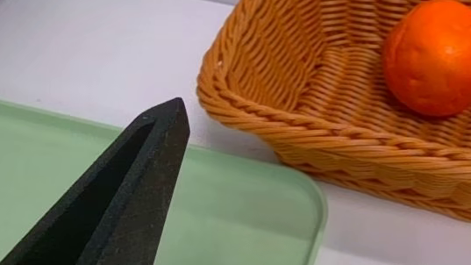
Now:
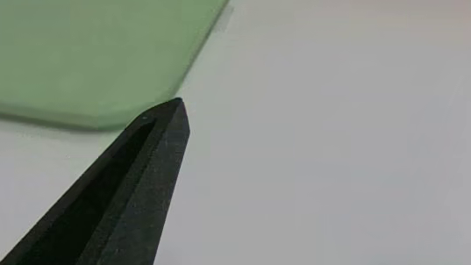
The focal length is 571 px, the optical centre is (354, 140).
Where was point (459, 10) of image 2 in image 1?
out of view
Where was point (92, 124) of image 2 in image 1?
out of view
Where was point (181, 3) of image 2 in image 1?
out of view
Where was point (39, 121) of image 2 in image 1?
out of view
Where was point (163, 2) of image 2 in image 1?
out of view
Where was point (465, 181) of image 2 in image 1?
out of view
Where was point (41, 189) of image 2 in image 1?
out of view
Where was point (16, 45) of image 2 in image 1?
out of view
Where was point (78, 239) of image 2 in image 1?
on the gripper
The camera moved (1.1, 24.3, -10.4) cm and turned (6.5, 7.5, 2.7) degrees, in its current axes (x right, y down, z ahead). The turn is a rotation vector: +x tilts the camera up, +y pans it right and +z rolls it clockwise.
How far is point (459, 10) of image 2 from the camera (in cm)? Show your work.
Match in image 1: out of view, so can't triangulate
Depth ≈ 40.2 cm
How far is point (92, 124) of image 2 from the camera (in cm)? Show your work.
Match in image 1: out of view, so can't triangulate
Depth ≈ 26.2 cm
